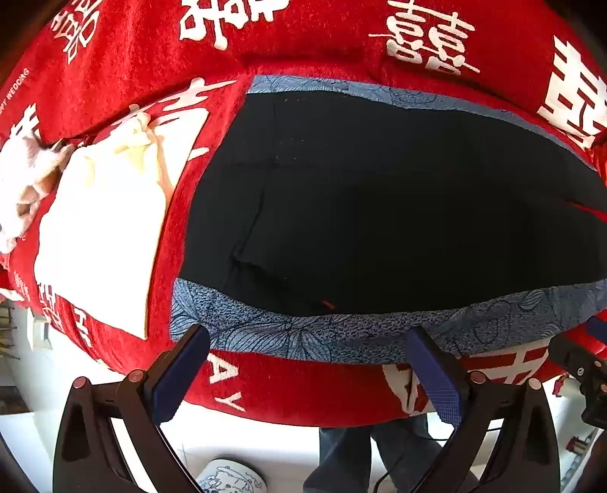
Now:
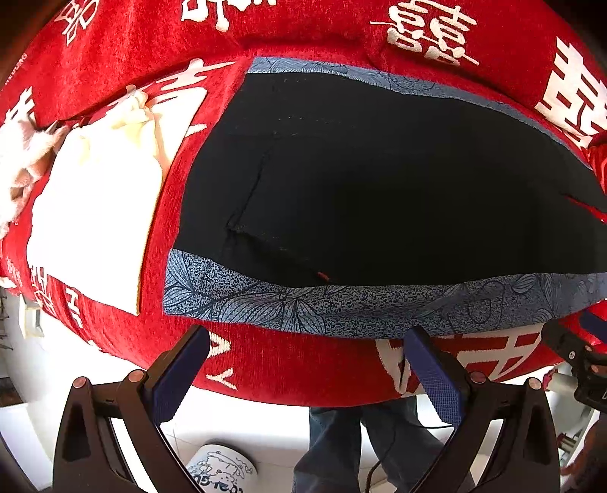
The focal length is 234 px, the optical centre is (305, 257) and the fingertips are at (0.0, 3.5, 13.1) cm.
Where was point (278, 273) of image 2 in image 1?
[282, 303]
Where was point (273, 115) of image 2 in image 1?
[274, 138]
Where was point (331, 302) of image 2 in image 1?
[335, 332]
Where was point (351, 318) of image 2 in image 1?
[356, 346]
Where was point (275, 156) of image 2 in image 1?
[277, 182]
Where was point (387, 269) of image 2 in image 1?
[392, 296]
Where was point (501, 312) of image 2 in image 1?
[508, 330]
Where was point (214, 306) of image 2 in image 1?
[221, 336]
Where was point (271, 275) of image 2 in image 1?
[276, 305]
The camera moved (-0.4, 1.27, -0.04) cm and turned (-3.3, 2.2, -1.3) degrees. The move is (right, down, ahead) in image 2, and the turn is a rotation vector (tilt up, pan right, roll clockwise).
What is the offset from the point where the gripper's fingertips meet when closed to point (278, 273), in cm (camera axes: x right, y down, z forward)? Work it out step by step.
In image 1: (282, 303)
Lens distortion: small
Corrected for the turn = (282, 303) rotated by (3.3, -2.2, 1.3) degrees = (272, 289)
Disparity in y = 289 − 273 = 16 px
Pixels from centre = 289 − 257 = 32 px
Depth = (focal length × move down − pixels from centre × move ahead) ÷ disparity = (234 × 1.27 − 32 × (-0.04)) ÷ 16 = (297.18 − (-1.28)) ÷ 16 = 298.46 ÷ 16 = 18.7 cm
Right of the camera = (x − centre x) × depth ÷ focal length = (278 − 305) × 18.7 ÷ 234 = -2.2 cm
Down from the camera = (y − centre y) × depth ÷ focal length = (273 − 257) × 18.7 ÷ 234 = 1.3 cm
From the fingertips = (right, down, depth) − fingertips = (-2.2, 1.3, 18.7) − (0.0, 3.5, 13.1) = (-2.2, -2.2, 5.6) cm
Between the fingers? no
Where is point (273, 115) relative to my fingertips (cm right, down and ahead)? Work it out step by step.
In image 1: (274, 138)
Lens distortion: too large to triangulate
Depth by eye ≈ 22.9 cm
Right of the camera ≈ -3.7 cm
Down from the camera ≈ -16.1 cm
From the fingertips = (right, down, depth) − fingertips = (-3.7, -16.1, 22.9) − (0.0, 3.5, 13.1) = (-3.7, -19.6, 9.8) cm
Between the fingers? no
